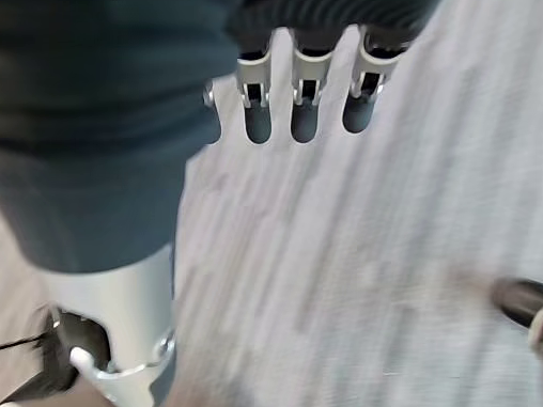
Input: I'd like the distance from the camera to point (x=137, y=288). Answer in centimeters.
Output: 6.4
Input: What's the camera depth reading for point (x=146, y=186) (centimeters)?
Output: 5.2
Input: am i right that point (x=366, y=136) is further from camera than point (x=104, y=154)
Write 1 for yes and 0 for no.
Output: 1
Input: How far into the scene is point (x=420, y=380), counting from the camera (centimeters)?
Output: 59.3
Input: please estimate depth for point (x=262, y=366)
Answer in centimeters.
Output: 75.8
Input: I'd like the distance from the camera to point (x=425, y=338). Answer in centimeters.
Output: 60.5
